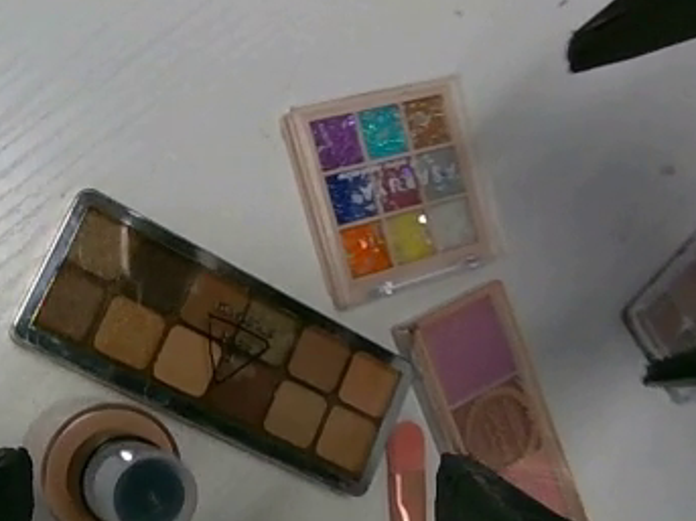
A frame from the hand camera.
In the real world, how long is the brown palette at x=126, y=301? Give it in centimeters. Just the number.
12.9
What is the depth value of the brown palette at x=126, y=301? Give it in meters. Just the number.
0.250
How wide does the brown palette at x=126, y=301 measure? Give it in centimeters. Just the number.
5.1
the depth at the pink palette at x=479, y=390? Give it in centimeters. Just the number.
29.8
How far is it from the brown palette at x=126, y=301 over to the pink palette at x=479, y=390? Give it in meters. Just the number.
0.136
